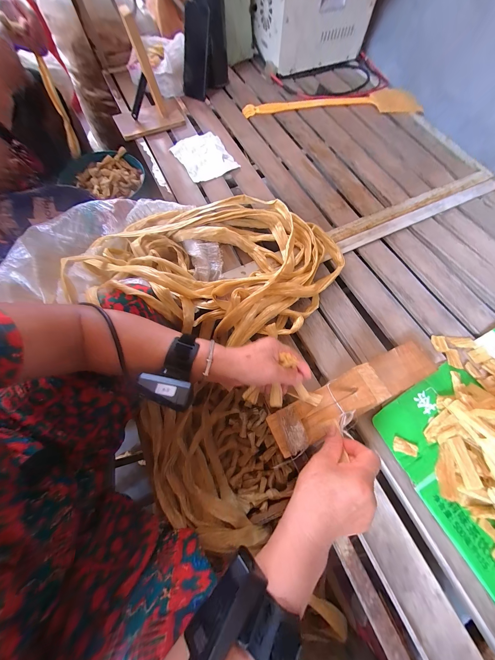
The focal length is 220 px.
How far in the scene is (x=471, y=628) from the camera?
0.874 ft

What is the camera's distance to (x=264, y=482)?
1.453ft

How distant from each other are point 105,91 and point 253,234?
769mm

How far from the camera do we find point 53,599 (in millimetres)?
253

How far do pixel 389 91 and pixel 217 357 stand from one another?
967mm

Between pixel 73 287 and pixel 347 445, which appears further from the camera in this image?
pixel 73 287

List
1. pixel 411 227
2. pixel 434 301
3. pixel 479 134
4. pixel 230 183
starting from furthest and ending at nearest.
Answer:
pixel 479 134, pixel 230 183, pixel 411 227, pixel 434 301

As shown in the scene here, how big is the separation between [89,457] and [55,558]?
125mm

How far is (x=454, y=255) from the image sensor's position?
459 millimetres

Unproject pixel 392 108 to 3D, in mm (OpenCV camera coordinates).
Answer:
(423, -644, 635)

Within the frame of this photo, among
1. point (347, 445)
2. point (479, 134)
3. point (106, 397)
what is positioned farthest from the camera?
point (479, 134)

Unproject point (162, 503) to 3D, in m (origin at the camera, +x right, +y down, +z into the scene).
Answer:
(-0.149, 0.304, 0.383)

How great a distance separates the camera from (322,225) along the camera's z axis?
0.49 metres

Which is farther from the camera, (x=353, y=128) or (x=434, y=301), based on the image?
(x=353, y=128)

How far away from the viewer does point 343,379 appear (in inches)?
11.00

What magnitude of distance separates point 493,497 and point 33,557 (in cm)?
54.7

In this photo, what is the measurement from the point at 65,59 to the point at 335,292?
43.24 inches

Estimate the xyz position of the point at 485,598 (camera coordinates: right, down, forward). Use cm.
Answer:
(28.0, 31.7, 25.7)

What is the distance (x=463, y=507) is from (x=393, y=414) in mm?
129

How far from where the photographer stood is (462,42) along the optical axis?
1.930 ft

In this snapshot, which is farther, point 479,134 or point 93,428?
point 479,134

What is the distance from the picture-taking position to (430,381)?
0.35m

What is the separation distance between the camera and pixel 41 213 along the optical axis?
465 mm
